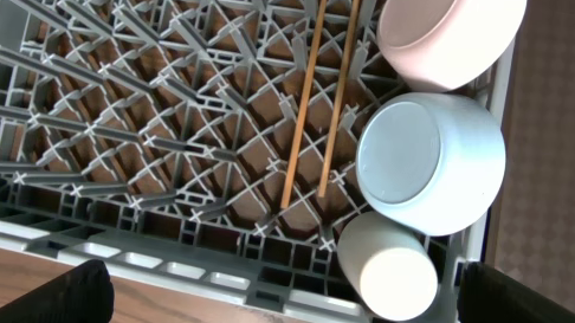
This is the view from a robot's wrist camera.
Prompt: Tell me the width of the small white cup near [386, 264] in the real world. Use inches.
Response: 2.3

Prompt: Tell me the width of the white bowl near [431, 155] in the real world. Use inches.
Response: 4.3

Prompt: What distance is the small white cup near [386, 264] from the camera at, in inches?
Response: 11.1

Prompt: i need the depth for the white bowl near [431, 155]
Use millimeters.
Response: 272

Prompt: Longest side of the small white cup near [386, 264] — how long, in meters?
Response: 0.096

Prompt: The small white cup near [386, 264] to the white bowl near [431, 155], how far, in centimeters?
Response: 8.6

